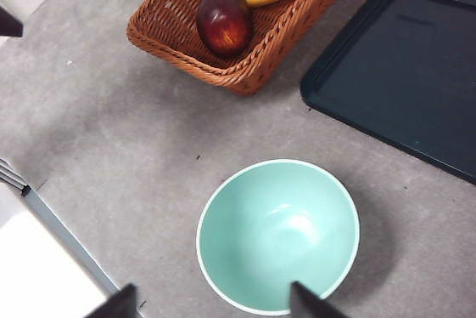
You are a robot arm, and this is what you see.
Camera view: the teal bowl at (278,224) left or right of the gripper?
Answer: Aligning the TCP with the teal bowl at (278,224) requires a shift to the right.
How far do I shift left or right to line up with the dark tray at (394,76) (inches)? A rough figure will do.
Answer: The lateral move that lines the hand up with the dark tray at (394,76) is 7 inches right.
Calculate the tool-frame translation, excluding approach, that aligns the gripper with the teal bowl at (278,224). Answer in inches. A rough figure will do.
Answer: To center the teal bowl at (278,224) on the tool axis, the gripper moves 2 inches right and 3 inches down.
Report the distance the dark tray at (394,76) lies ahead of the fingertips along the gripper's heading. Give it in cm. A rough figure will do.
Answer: The forward distance from the fingertips along the tool axis to the dark tray at (394,76) is 27 centimetres.
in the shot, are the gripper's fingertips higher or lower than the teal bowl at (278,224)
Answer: In the shot, the gripper's fingertips appear lower than the teal bowl at (278,224).
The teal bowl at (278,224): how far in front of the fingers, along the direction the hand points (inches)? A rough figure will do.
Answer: The forward offset of the teal bowl at (278,224) from the gripper's fingertips along the tool axis is 8 inches.
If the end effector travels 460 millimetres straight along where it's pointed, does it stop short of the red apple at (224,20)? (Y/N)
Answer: N
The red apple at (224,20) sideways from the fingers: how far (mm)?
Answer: With respect to the gripper tips, the lateral displacement of the red apple at (224,20) is 13 millimetres right.
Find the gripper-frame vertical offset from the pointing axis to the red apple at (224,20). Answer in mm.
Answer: For the arm to point straight at the red apple at (224,20), its up/down shift in the gripper's frame is 103 millimetres up.
